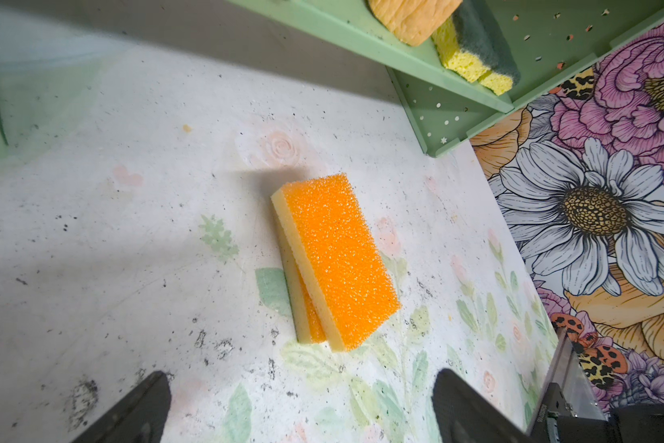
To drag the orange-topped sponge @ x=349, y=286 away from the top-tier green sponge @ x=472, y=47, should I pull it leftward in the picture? Yes.
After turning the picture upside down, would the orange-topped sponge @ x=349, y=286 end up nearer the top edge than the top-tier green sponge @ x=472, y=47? Yes.
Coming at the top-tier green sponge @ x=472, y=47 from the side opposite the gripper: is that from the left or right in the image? Right.
